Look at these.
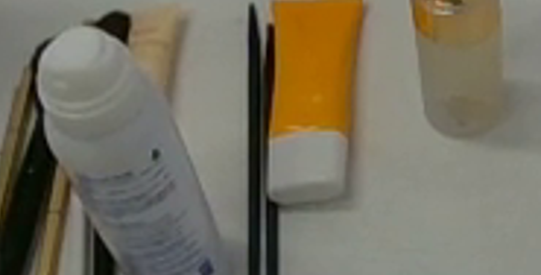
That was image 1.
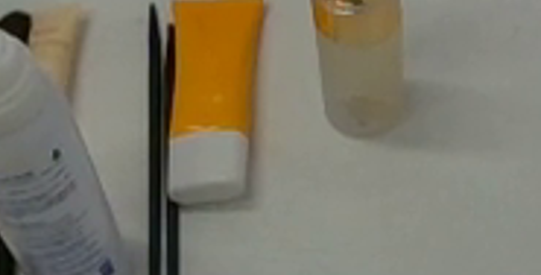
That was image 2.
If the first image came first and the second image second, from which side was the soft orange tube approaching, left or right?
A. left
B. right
B.
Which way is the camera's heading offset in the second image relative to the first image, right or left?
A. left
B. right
B.
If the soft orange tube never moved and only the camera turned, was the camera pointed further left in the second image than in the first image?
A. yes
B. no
B.
